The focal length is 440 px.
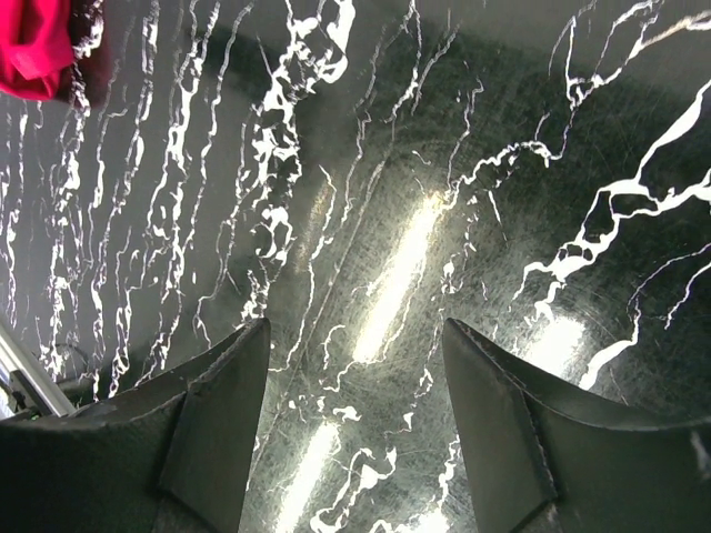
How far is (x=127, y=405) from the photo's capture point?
3.02 inches

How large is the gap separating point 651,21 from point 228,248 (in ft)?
1.000

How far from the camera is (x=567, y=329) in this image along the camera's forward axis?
0.227 m

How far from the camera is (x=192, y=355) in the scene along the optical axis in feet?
1.331

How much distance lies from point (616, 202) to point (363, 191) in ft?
0.469

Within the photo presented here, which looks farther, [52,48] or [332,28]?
[52,48]

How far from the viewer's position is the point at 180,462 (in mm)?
76

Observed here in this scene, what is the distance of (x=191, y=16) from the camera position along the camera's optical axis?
0.344 m

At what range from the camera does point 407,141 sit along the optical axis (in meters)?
0.261

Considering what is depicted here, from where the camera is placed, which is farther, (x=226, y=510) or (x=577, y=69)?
(x=577, y=69)

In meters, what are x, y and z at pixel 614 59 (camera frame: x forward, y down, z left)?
(0.199, -0.098, -0.118)

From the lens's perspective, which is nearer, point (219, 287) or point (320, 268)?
point (320, 268)

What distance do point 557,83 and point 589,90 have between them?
0.015 m

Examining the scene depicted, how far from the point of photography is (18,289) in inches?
23.72

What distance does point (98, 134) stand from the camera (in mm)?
438

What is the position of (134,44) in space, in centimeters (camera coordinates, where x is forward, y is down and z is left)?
(38.7, -20.4, 20.2)

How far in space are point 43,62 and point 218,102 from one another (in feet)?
0.744

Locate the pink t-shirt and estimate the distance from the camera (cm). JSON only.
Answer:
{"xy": [33, 50], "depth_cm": 41.6}
